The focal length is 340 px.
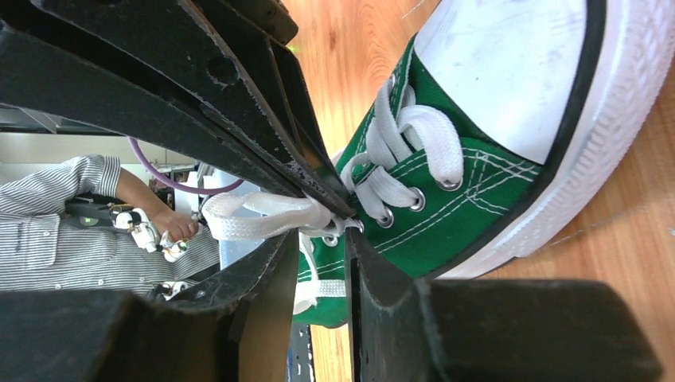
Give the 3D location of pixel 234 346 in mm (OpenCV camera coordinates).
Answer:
(-18, 28, 61)

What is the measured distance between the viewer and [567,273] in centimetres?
12.2

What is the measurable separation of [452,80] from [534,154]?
0.035 meters

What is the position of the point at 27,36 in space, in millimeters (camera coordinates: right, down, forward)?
(-66, -33, 73)

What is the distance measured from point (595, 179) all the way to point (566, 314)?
0.087 m

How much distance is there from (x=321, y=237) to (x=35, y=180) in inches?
37.76

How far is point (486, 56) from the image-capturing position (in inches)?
4.00

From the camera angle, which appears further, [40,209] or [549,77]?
[40,209]

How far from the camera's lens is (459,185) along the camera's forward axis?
11.8 cm

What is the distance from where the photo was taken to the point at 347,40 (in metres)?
0.261

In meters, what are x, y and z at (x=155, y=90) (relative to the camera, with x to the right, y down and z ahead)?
(-0.051, -0.028, 0.097)

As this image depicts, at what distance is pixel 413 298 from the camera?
0.037 metres

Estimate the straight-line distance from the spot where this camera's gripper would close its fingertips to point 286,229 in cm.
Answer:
2.4

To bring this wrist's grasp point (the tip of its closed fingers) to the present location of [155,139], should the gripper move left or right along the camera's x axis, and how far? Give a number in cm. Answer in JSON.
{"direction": "left", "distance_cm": 5.0}

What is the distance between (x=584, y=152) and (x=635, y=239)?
0.037 meters

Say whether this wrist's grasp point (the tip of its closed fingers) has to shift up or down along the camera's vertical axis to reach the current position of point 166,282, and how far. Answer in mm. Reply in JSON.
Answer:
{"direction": "down", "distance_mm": 226}

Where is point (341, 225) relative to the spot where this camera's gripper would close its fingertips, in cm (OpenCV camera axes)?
(0.9, -0.2, 0.1)

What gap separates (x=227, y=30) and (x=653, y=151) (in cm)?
14.1

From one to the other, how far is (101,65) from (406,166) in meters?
0.099

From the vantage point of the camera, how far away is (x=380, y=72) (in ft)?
0.729

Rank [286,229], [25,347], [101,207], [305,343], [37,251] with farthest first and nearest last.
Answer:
[101,207] > [37,251] > [305,343] > [286,229] > [25,347]

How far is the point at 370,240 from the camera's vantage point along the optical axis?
152mm

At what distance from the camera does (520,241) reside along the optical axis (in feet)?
0.387

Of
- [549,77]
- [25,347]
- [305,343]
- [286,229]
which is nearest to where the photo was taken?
[25,347]

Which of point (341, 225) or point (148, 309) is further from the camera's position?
point (341, 225)

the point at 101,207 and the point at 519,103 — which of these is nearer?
the point at 519,103

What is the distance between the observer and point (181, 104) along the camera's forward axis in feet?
0.336
